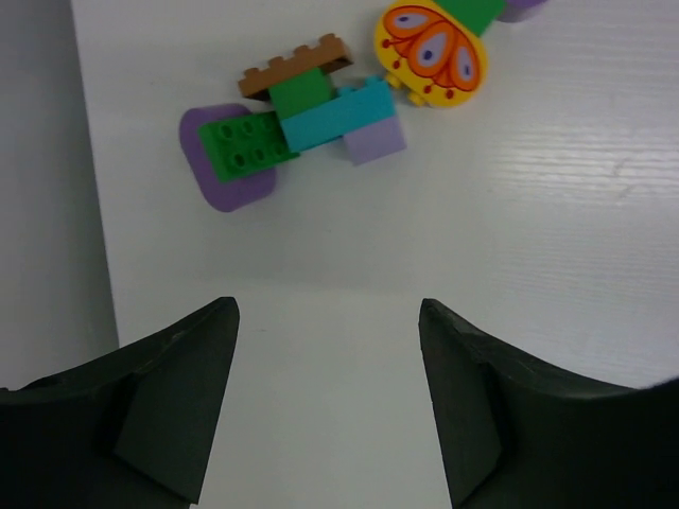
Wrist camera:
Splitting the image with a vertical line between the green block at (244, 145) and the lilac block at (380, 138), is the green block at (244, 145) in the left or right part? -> left
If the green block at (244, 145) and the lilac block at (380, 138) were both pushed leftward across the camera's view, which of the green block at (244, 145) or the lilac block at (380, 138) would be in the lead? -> the green block
